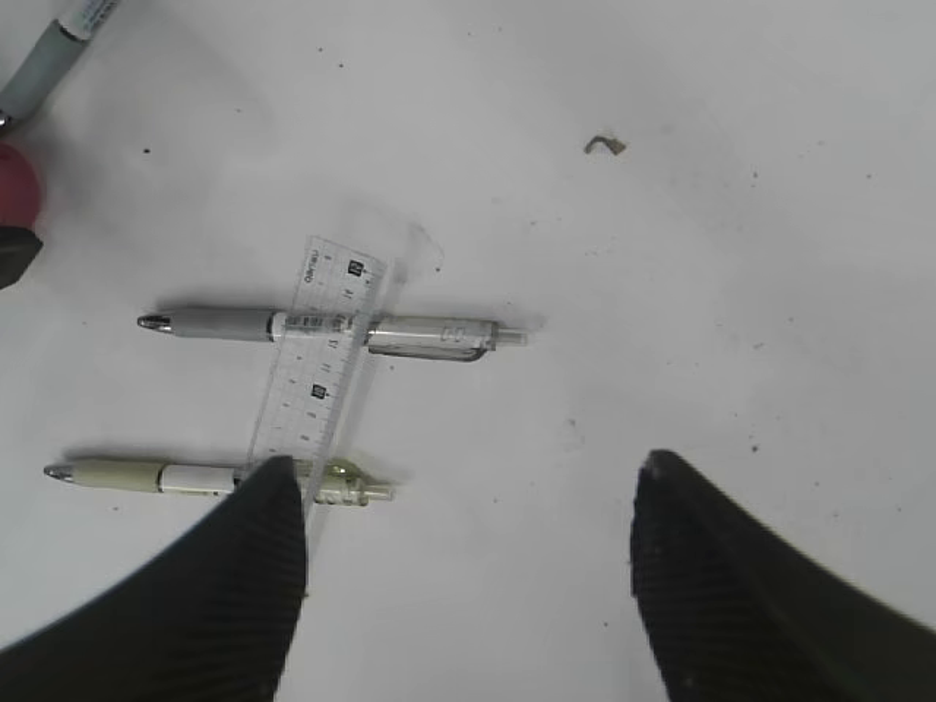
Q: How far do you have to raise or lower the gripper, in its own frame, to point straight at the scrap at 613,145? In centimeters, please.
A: In the gripper's frame, the vertical correction needed to align with the scrap at 613,145 is 2.8cm up.
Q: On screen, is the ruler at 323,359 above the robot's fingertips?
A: Yes.
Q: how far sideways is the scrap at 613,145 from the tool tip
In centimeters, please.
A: Roughly 5.3cm to the right for the scrap at 613,145.
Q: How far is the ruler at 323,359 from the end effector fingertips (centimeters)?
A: 16.1cm from the fingertips.
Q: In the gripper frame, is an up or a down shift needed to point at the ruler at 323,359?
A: For pointing at the ruler at 323,359, the required vertical shift in the end effector's frame is down.
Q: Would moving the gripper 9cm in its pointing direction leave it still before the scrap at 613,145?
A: yes
